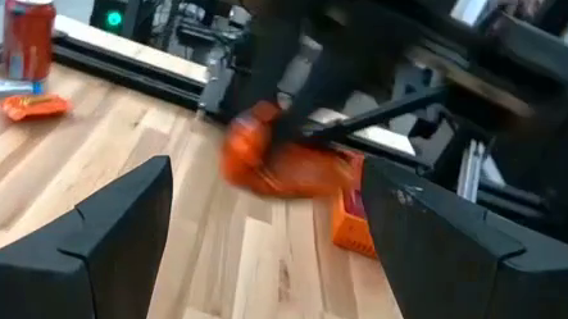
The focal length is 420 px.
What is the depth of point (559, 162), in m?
2.219
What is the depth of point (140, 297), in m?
0.081
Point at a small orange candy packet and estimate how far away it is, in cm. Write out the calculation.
Location: (41, 106)
Edges: (3, 110), (68, 101)
Size in the image = sqrt((68 - 3)^2 + (110 - 101)^2) = 66 px
Physical size ≈ 8.1 cm
Depth = focal length * physical size / size in the image = 420 * 8.1 / 66 = 51.5 cm
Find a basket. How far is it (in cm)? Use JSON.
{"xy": [349, 222], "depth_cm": 49.1}
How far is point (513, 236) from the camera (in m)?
0.066
